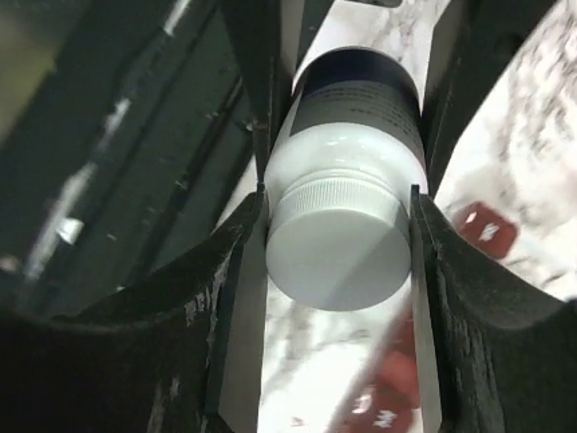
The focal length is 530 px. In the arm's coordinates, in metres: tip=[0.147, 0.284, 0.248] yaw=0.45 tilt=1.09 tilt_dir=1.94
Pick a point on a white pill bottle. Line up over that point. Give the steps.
White pill bottle: at (347, 162)
Spot straight below the gripper: (342, 209)
Gap right in the picture ≈ 0.000 m
Gap up in the picture ≈ 0.012 m
Picture right, in the arm's axes = (cos(yaw), sin(yaw)) = (cos(0.45), sin(0.45)) = (0.900, 0.435)
Picture up, in the arm's axes = (-sin(yaw), cos(yaw)) = (-0.435, 0.900)
Move = gap right · picture right + gap up · picture up = 0.000 · (0.900, 0.435) + 0.012 · (-0.435, 0.900) = (-0.005, 0.011) m
Target = tip + move = (0.147, 0.284) + (-0.005, 0.011) = (0.142, 0.295) m
Length of the move = √((-0.005)² + 0.011²) = 0.012 m
Lined up to begin with (within 0.02 m)? 0.012 < 0.02, so yes
